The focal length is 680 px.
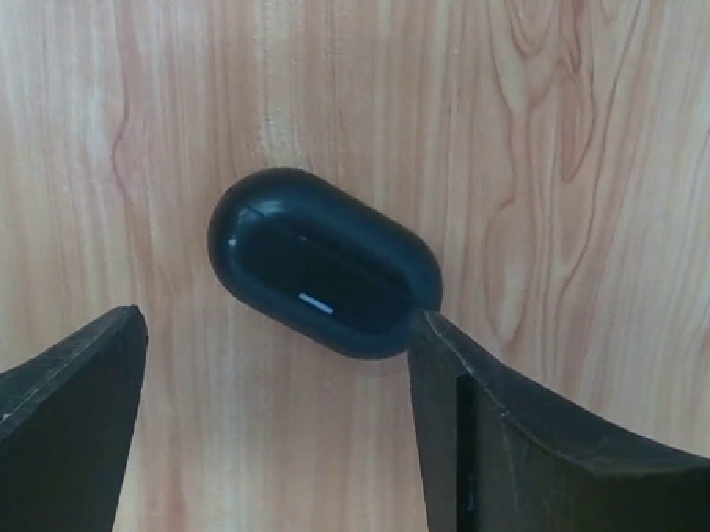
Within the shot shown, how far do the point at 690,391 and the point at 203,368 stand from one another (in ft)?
0.51

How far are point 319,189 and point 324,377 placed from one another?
6.3 cm

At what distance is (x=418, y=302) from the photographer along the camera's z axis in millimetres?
185

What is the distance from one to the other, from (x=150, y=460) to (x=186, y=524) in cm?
2.6

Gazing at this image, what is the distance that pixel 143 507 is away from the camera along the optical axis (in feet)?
0.70

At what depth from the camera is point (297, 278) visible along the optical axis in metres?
0.18

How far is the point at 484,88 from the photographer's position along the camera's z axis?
189mm

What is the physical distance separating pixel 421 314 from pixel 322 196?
0.148ft

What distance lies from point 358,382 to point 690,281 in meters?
0.11

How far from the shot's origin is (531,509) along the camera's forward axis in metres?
0.07

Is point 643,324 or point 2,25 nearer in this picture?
point 2,25

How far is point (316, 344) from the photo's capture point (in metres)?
0.20

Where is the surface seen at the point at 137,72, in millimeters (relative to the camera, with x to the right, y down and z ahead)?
(-59, -52, 175)

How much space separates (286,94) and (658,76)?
0.10 meters

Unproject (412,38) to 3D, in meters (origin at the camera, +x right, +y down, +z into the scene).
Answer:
(0.015, -0.062, 0.183)

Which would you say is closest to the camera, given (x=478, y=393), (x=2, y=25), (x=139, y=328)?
(x=478, y=393)

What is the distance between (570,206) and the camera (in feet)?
0.67

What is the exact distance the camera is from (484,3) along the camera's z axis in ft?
0.60

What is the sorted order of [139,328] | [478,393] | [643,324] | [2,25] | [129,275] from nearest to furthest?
[478,393]
[139,328]
[2,25]
[129,275]
[643,324]

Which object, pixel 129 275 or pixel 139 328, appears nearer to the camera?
pixel 139 328

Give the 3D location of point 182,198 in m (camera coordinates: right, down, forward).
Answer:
(-0.049, -0.019, 0.187)

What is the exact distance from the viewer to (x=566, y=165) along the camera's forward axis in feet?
0.65
